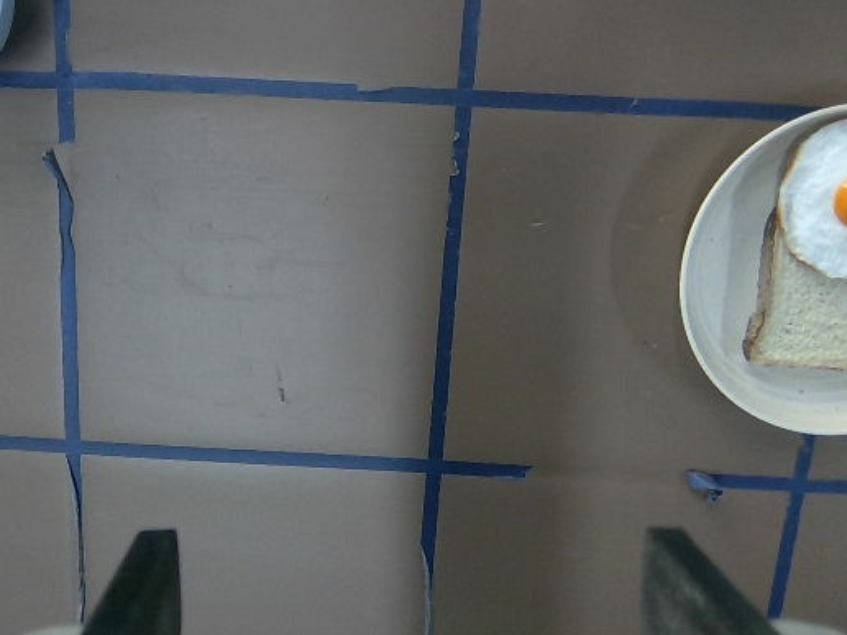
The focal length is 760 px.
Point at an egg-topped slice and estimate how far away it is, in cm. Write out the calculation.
Position in the image: (824, 182)
Edges: (822, 128), (822, 271)
Size in pixels = 271 - 128 = 143 px
Real size ≈ 8.3 cm
Distance from the camera = focal length × real size / size in pixels = 760 × 8.3 / 143 = 44.1 cm
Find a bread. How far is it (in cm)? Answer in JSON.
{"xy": [810, 320], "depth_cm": 46.0}
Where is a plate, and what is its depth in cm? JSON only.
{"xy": [798, 399], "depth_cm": 48.2}
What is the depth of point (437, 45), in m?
0.453
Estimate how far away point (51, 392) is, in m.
0.506
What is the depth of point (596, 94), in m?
0.457
